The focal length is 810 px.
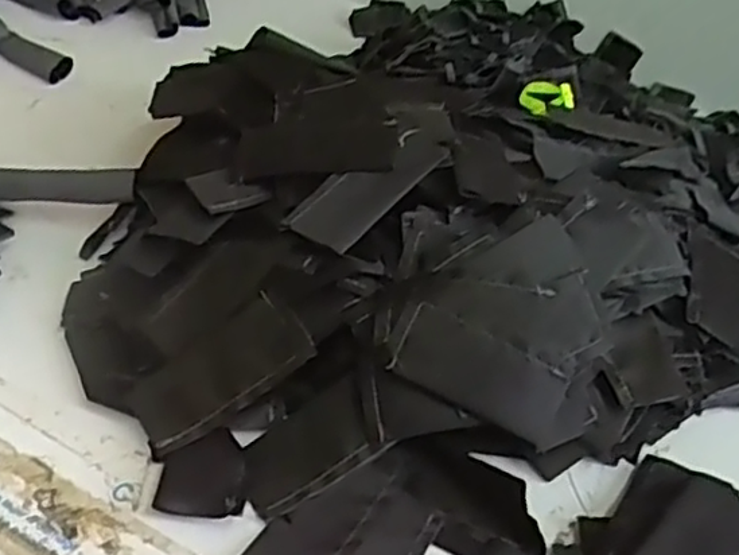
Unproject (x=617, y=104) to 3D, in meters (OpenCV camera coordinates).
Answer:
(0.247, -0.172, 0.817)

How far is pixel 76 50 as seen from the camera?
895 millimetres

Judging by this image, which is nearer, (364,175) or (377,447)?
(377,447)

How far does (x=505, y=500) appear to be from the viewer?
1.603 feet

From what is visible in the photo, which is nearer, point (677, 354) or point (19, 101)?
point (677, 354)

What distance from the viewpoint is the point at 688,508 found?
1.626ft

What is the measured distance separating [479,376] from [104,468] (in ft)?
0.78

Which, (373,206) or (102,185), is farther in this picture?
(102,185)

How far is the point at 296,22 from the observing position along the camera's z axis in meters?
1.03

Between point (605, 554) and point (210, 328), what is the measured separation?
0.28m

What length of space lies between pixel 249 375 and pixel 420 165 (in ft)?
0.60

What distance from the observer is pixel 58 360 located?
0.55 metres

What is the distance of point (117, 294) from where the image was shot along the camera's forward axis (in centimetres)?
56.6

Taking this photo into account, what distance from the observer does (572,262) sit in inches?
20.97

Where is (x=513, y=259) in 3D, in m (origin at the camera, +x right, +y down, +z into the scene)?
(0.092, -0.012, 0.521)

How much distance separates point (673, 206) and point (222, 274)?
36.9cm

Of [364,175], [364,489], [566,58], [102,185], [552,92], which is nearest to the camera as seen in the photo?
[364,489]

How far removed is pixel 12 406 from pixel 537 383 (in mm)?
336

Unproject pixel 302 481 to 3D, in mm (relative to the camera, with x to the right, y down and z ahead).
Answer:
(-41, 125, 498)

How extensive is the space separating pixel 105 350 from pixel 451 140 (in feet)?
0.92

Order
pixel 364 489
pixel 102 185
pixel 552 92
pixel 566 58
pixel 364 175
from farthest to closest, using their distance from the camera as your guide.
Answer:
pixel 566 58 > pixel 552 92 > pixel 102 185 > pixel 364 175 > pixel 364 489

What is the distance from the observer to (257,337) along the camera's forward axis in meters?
0.53

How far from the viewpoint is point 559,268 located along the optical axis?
1.734 feet
